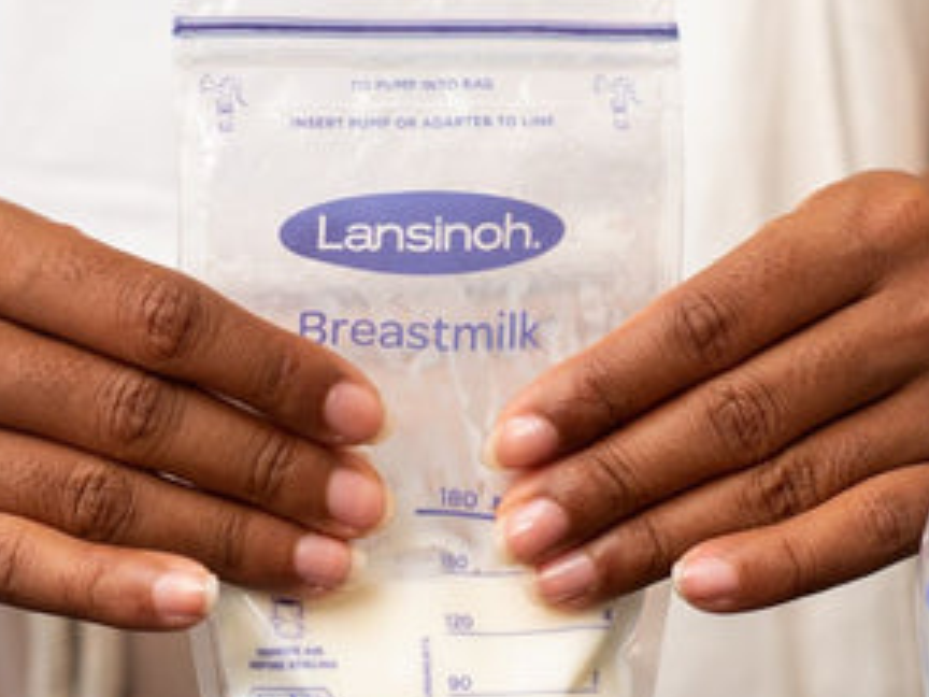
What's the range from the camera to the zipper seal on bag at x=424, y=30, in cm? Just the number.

71.9

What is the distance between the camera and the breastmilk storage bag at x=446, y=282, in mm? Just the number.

714

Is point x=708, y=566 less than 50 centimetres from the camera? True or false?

false

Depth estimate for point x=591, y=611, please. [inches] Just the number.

28.5

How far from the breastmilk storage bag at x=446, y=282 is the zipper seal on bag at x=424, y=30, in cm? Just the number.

4.9

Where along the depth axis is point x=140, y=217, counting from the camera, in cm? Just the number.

90.3

